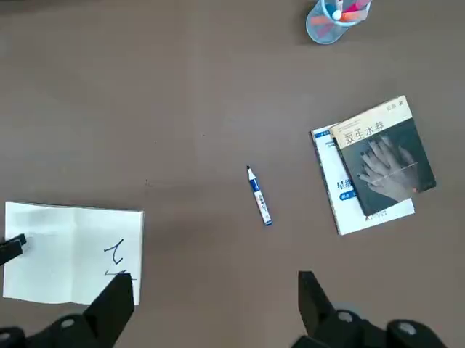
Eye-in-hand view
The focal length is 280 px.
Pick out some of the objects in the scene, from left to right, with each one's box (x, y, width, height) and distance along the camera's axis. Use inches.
1. open white notebook: [3, 202, 140, 102], 23.6 in
2. blue and white marker: [247, 165, 25, 60], 23.9 in
3. clear blue pen cup: [306, 0, 65, 44], 21.6 in
4. white and blue book: [310, 125, 105, 110], 24.2 in
5. colored marker: [310, 10, 58, 15], 19.5 in
6. colored marker: [326, 4, 16, 16], 19.2 in
7. dark book with hands: [331, 96, 105, 120], 23.2 in

